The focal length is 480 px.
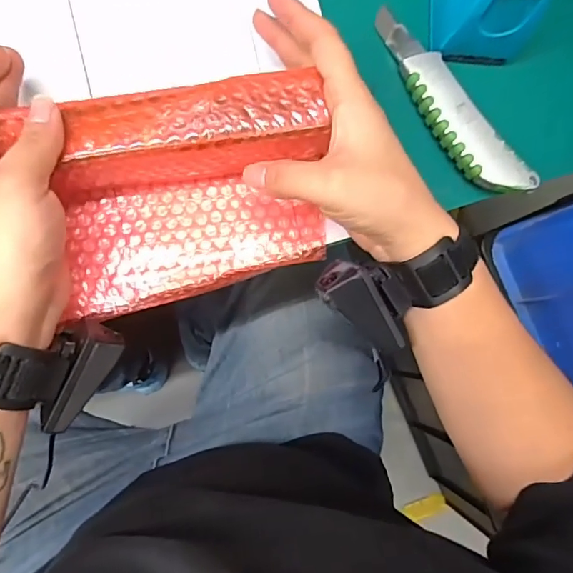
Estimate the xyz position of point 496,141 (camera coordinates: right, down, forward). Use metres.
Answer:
(0.148, -0.102, 0.349)

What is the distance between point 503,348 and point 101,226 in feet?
0.90

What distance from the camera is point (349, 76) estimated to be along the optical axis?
0.919ft

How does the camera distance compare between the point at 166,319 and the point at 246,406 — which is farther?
the point at 166,319

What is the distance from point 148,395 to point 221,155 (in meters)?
0.81

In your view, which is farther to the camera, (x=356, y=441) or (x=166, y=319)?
(x=166, y=319)

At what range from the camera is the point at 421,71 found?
13.94 inches

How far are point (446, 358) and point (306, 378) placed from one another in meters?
0.21

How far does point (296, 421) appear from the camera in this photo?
18.94 inches

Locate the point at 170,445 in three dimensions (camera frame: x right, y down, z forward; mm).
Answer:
(-120, 165, 487)

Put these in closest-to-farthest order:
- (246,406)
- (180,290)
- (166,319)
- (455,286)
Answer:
(455,286), (180,290), (246,406), (166,319)

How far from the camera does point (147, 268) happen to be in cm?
32.6

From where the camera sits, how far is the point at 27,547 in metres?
0.43

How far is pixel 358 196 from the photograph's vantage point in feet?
0.84

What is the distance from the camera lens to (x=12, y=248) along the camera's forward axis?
0.23 m

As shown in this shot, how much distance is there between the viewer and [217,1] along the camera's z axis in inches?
13.99

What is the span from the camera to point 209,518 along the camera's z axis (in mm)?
297

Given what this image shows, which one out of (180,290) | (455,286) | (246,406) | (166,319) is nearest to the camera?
(455,286)

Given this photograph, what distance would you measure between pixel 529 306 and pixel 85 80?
0.47 metres

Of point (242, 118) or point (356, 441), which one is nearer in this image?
point (242, 118)

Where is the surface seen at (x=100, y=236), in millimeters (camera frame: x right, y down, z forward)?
(-126, -33, 325)

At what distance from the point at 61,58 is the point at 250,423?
347mm

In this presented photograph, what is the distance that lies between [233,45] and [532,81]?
278 mm
